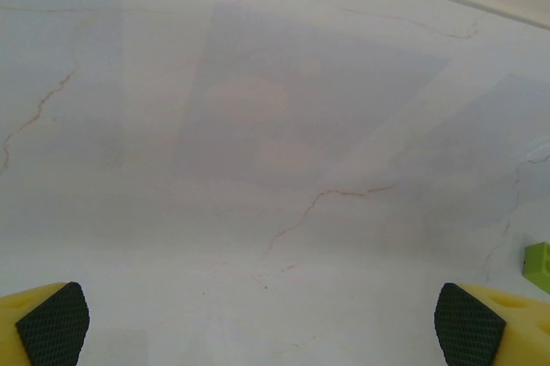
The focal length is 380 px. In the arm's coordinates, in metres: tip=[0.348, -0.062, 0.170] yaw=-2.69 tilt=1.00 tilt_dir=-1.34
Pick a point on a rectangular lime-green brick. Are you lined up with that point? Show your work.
Rectangular lime-green brick: at (542, 268)
Going straight down, the gripper lands at: (177, 343)
Gap right in the picture ≈ 0.291 m
Gap up in the picture ≈ 0.058 m
Picture right, in the arm's axes = (cos(yaw), sin(yaw)) = (cos(-2.69), sin(-2.69)) = (-0.900, -0.436)
Picture up, in the arm's axes = (-sin(yaw), cos(yaw)) = (0.436, -0.900)
Move = gap right × picture right + gap up × picture up = 0.291 × (-0.900, -0.436) + 0.058 × (0.436, -0.900) = (-0.237, -0.179) m
Goal = tip + move = (0.348, -0.062) + (-0.237, -0.179) = (0.111, -0.241) m
Length of the move = √((-0.237)² + (-0.179)²) = 0.297 m
Lined up (within 0.02 m)? 0.297 ≥ 0.02, so no
